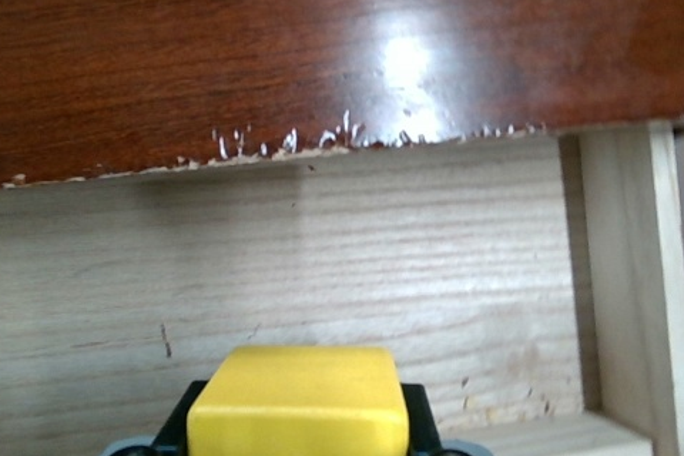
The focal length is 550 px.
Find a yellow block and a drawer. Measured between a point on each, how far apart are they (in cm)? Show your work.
Yellow block: pixel (301, 428), depth ≈ 12.2 cm
Drawer: pixel (512, 267), depth ≈ 25.1 cm
Offset in the image plane ≈ 8.9 cm
Depth offset = 25.1 - 12.2 = 12.9 cm
Distance = sqrt(offset in the image plane^2 + depth offset^2) = sqrt(8.9^2 + 12.9^2) = 15.7 cm
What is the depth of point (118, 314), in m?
0.23
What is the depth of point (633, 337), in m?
0.23
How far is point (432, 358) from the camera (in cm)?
24.7
